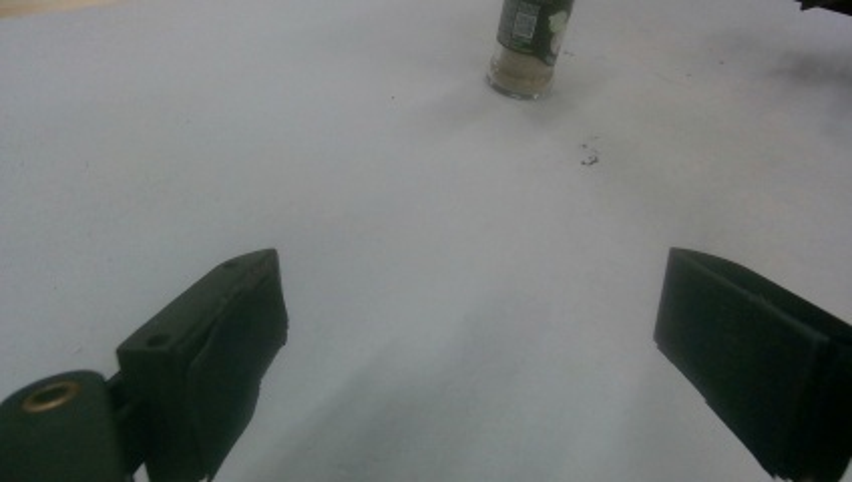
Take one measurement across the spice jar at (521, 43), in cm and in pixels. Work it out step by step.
True size ≈ 3.4 cm
Edges: (498, 38), (556, 52)
Size in pixels = √((556 − 498)² + (52 − 38)²) = 60 px
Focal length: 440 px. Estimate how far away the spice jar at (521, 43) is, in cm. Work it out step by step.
Depth = focal length × true size ÷ size in pixels = 440 × 3.4 ÷ 60 = 24.9 cm
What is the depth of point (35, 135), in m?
0.202
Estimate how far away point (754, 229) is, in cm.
20.4
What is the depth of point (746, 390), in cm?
7.1
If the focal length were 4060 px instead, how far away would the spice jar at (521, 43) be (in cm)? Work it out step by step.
Depth = focal length × true size ÷ size in pixels = 4060 × 3.4 ÷ 60 = 230.1 cm
